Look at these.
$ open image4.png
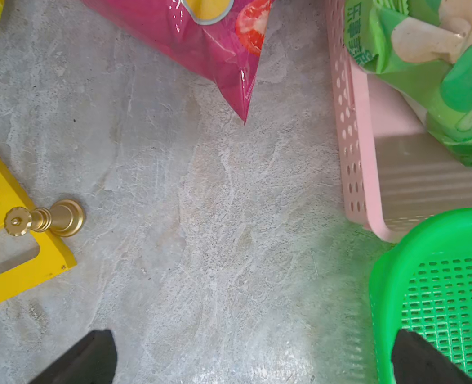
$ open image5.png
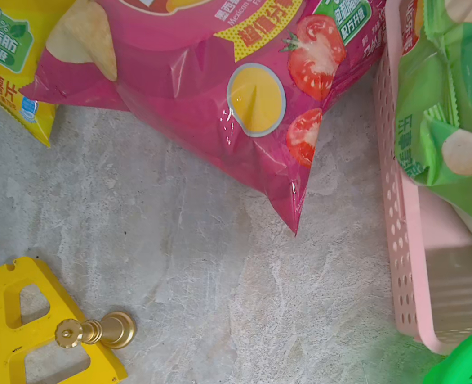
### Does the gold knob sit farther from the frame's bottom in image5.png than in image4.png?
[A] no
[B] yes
[A]

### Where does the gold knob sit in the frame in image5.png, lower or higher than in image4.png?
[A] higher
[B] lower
[B]

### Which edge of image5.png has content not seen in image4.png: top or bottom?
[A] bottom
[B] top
[B]

